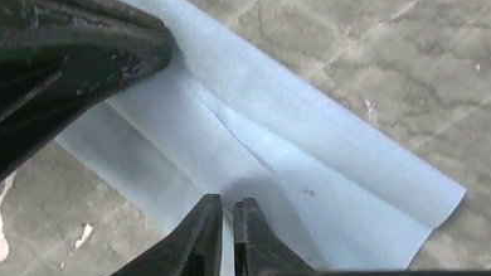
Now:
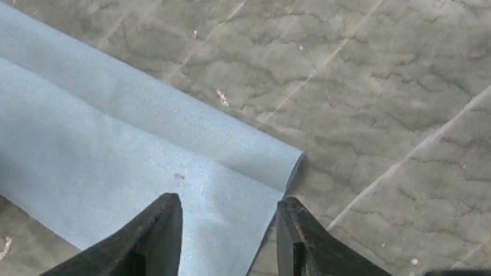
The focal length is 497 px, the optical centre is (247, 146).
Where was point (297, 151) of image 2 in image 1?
[461, 188]
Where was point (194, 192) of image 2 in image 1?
[324, 212]
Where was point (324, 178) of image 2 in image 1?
[479, 221]
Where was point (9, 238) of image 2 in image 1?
[90, 226]
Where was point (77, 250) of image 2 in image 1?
hidden
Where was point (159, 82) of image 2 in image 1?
[300, 80]
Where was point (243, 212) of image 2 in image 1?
[377, 244]
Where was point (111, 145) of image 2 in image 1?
[227, 143]
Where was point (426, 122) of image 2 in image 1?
out of view
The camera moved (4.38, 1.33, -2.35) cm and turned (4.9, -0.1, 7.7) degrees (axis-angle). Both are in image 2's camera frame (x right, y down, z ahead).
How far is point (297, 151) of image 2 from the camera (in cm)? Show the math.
Same point in image 1: (461, 188)
Lens distortion: small
With the camera's turn undone = (461, 188) rotated by (-4.9, 0.1, -7.7) degrees = (470, 202)
Disparity in x = 470 − 297 = 173 px
Pixels from centre = 470 − 247 = 223 px
Depth = (focal length × move right − pixels from centre × move ahead) / disparity = (497 × 4.38 − 223 × (-2.35)) / 173 = (2176.86 − (-524.05)) / 173 = 2700.91 / 173 = 15.6 cm
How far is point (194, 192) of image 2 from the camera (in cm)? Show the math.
Same point in image 1: (324, 212)
Lens distortion: small
With the camera's turn undone = (324, 212) rotated by (-4.9, 0.1, -7.7) degrees = (337, 245)
Disparity in x = 337 − 194 = 143 px
Pixels from centre = 337 − 247 = 90 px
Depth = (focal length × move right − pixels from centre × move ahead) / disparity = (497 × 4.38 − 90 × (-2.35)) / 143 = (2176.86 − (-211.5)) / 143 = 2388.36 / 143 = 16.7 cm
